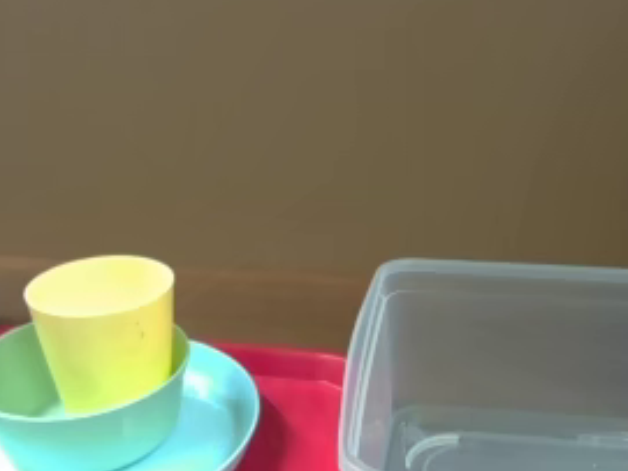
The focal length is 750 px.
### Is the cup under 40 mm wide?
nope

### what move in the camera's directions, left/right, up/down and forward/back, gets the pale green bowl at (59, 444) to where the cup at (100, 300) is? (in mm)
right: 12 mm / up: 69 mm / forward: 30 mm

